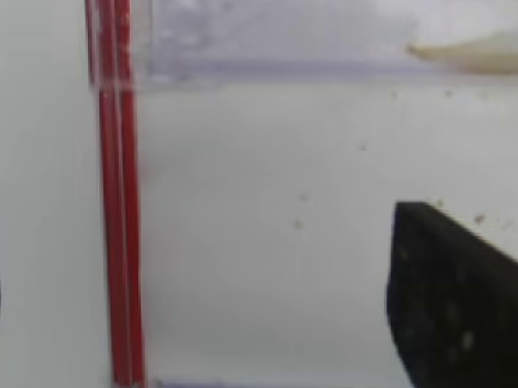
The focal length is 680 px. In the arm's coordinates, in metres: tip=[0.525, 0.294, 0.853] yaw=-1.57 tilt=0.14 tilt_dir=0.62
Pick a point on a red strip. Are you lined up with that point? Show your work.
Red strip: pixel (113, 130)
Spot straight below the gripper: (211, 118)
Error right in the picture ≈ -0.029 m
Error up in the picture ≈ -0.005 m
Picture right, in the arm's axes = (cos(yaw), sin(yaw)) = (cos(-1.57), sin(-1.57)) = (0.001, -1.000)
Picture up, in the arm's axes = (-sin(yaw), cos(yaw)) = (1.000, 0.001)
Move = error right × picture right + error up × picture up = -0.029 × (0.001, -1.000) + (-0.005) × (1.000, 0.001) = (-0.005, 0.029) m
Goal = tip + move = (0.525, 0.294) + (-0.005, 0.029) = (0.520, 0.323) m
Distance to move = √((-0.005)² + 0.029²) = 0.029 m
Lined up (within 0.02 m)? 0.029 ≥ 0.02, so no
